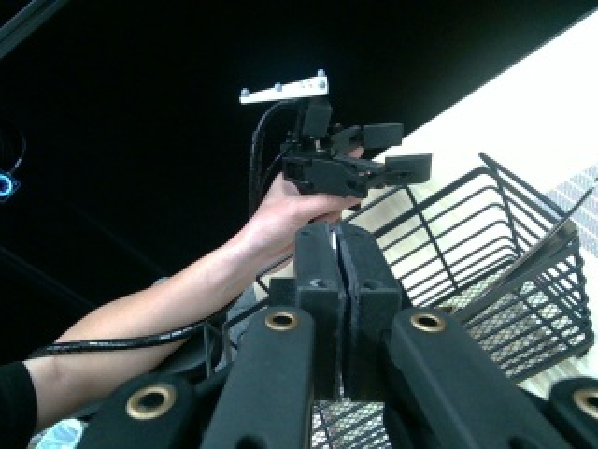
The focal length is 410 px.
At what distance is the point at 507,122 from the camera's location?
0.447 metres

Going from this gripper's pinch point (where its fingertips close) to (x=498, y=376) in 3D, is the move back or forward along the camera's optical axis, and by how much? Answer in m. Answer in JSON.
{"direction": "back", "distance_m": 0.055}

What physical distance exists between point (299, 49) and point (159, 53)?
34.9cm

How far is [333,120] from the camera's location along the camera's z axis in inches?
47.24

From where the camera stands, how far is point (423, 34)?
1.098 m

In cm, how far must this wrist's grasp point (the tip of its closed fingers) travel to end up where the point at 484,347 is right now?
25.0

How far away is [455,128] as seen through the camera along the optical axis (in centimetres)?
48.6

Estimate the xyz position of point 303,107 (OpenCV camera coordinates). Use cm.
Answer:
(0.4, -10.0, 34.6)

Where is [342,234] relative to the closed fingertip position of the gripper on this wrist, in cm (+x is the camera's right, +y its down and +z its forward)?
(0.5, -0.4, -0.8)

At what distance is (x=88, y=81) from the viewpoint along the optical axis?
98.0 cm

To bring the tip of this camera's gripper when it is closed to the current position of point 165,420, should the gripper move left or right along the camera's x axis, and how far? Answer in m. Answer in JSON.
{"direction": "left", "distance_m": 0.023}

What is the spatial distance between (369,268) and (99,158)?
3.925 feet

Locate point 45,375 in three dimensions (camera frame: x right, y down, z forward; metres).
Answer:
(-0.248, 0.148, 0.390)

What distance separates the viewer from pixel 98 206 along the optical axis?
121.2cm

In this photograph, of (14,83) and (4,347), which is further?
(4,347)

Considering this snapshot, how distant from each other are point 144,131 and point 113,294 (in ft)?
1.769

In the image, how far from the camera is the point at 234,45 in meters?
1.000

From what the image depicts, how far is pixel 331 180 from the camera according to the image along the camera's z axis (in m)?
0.343

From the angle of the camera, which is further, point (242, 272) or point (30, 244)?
point (30, 244)

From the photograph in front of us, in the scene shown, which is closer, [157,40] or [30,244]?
[157,40]

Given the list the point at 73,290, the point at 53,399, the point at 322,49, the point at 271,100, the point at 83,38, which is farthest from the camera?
the point at 73,290

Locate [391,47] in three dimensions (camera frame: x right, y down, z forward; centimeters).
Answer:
(24.9, -47.7, 109.9)

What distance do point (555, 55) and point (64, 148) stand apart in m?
1.109

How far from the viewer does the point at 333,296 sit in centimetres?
7.8

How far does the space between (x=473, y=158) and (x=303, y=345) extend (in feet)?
1.398

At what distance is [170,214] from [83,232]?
0.267 m

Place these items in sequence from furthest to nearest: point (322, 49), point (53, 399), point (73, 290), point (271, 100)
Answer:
point (73, 290)
point (322, 49)
point (53, 399)
point (271, 100)
